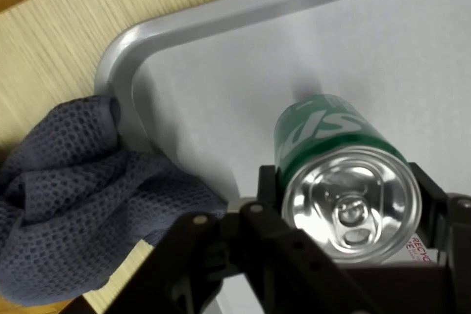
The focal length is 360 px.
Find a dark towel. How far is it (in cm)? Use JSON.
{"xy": [79, 197], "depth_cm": 20.9}
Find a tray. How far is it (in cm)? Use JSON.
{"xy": [423, 45], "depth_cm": 24.8}
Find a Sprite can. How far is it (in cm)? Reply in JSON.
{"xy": [346, 180], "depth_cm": 14.2}
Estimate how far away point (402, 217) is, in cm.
14.2
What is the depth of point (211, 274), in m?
0.112
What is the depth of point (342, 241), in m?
0.147
